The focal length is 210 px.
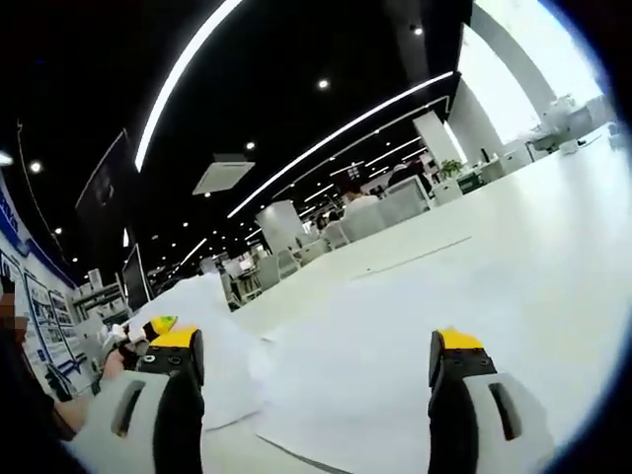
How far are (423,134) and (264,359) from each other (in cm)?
600.3

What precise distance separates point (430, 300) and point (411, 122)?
634.2cm

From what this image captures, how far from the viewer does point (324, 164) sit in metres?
5.234

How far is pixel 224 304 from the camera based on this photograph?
0.291 metres

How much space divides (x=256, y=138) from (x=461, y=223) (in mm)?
3591

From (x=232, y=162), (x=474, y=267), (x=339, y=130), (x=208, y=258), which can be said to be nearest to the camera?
(x=474, y=267)

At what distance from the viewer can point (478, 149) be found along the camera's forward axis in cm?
379.7

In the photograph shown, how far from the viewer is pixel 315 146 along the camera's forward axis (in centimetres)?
415.7

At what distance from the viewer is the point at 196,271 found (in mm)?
5001

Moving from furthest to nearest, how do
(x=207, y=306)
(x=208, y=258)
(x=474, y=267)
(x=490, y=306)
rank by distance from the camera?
(x=208, y=258), (x=207, y=306), (x=474, y=267), (x=490, y=306)

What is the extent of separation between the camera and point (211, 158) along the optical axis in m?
2.845

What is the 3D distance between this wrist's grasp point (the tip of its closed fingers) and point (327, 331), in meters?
0.156

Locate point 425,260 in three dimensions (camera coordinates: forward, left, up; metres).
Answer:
(0.340, -0.196, -0.036)

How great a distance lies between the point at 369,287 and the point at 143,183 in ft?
12.575

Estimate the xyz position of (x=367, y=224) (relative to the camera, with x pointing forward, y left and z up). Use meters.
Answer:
(1.145, -0.289, 0.087)

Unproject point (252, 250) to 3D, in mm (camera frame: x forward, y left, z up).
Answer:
(5188, 1642, -261)

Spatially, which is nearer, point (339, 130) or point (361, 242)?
point (361, 242)

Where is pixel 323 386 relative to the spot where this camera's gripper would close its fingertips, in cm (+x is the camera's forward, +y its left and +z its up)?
(2.6, 0.5, -7.5)

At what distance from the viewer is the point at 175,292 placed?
0.315 meters

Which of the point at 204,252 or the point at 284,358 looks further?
the point at 204,252

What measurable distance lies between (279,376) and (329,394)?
7.8 cm

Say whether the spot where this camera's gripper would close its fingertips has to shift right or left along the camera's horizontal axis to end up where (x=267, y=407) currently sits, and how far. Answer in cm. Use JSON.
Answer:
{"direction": "left", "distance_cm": 5.7}

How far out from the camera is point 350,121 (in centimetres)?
371.6

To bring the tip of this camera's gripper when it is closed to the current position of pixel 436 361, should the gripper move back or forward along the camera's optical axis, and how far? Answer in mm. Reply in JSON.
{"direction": "back", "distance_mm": 55}

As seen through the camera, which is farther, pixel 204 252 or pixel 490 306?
pixel 204 252

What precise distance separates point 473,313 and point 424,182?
248.5cm

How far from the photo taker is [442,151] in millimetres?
4396
